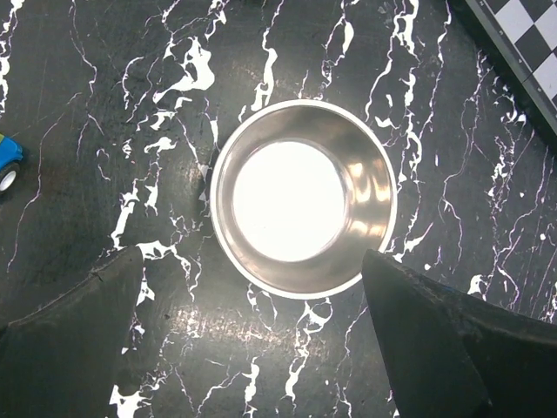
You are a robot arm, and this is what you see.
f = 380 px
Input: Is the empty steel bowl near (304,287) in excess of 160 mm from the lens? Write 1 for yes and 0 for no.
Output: 1
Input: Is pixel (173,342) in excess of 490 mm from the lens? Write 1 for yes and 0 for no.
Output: 0
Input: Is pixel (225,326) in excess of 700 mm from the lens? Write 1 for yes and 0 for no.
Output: 0
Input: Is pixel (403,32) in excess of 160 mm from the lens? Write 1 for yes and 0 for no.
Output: 1
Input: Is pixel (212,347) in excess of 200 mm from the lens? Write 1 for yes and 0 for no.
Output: 1
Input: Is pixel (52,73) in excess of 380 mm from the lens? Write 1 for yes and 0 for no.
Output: 0
